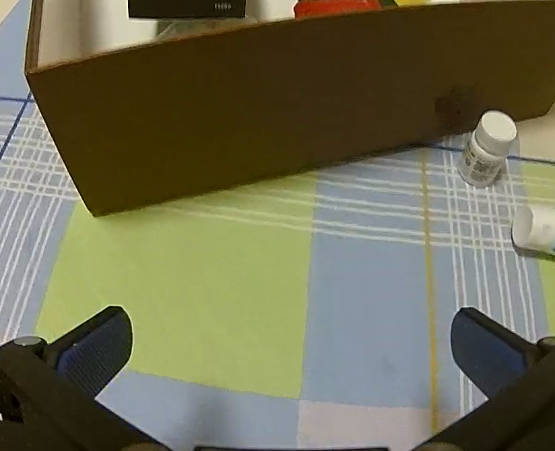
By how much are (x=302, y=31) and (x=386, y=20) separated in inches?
1.64

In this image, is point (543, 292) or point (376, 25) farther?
point (543, 292)

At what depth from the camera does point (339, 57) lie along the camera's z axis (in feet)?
0.759

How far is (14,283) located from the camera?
263 millimetres

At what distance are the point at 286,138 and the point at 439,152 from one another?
0.115m

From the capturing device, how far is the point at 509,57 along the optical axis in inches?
10.47

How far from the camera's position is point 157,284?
10.61 inches

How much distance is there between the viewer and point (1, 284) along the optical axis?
10.31 inches

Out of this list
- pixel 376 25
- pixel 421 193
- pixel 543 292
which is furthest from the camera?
pixel 421 193

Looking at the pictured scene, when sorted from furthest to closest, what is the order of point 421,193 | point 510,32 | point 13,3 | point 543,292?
point 13,3 > point 421,193 > point 543,292 > point 510,32

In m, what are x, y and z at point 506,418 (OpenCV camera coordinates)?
(0.036, 0.031, 0.069)

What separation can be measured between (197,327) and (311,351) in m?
0.061

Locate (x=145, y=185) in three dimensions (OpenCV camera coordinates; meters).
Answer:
(-0.074, -0.022, 0.275)

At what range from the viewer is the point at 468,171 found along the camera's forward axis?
30.6 centimetres

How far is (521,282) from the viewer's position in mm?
278

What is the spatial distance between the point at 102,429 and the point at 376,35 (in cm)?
21.0

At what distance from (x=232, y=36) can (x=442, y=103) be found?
149 millimetres

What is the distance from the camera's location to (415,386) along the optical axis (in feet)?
0.808

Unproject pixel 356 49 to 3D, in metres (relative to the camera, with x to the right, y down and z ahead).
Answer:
(0.038, -0.084, 0.230)

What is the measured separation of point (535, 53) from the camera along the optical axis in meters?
0.270

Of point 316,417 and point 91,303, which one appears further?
point 91,303

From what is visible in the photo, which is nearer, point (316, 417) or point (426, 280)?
point (316, 417)

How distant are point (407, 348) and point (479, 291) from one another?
5.8cm
